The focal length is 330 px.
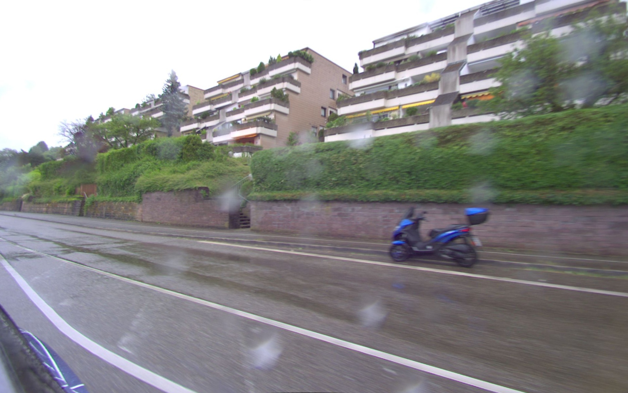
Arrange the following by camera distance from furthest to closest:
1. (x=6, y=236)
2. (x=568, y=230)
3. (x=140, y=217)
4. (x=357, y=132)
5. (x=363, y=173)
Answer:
(x=357, y=132) → (x=140, y=217) → (x=6, y=236) → (x=363, y=173) → (x=568, y=230)

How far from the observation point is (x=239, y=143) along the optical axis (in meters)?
35.6

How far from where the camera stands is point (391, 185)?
11.3m

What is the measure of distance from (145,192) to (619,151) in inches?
889

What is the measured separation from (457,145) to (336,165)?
4.30m

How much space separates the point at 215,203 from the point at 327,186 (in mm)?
6710

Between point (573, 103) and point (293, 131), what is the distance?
2878cm

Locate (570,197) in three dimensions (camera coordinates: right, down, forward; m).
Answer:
(6.85, 0.07, 8.55)

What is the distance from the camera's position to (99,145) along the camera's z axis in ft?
120

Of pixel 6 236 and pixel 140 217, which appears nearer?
pixel 6 236

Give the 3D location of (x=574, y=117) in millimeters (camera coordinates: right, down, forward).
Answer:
(6955, -1996, 8562)

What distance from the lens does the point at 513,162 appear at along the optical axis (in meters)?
9.31

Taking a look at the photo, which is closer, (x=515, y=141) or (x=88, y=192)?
(x=515, y=141)

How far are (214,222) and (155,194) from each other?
20.7 feet

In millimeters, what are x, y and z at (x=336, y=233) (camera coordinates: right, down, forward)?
(1046, 1387, 12420)

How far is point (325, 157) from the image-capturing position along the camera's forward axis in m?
12.7

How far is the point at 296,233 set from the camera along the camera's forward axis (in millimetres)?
13461

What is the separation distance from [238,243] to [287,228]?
2940mm

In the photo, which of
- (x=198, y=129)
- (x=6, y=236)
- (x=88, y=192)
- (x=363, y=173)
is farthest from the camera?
(x=198, y=129)

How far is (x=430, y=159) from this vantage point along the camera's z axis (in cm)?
1048

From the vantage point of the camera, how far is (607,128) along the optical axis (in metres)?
8.16

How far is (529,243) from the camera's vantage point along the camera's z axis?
9.19 meters

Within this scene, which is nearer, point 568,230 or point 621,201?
point 621,201
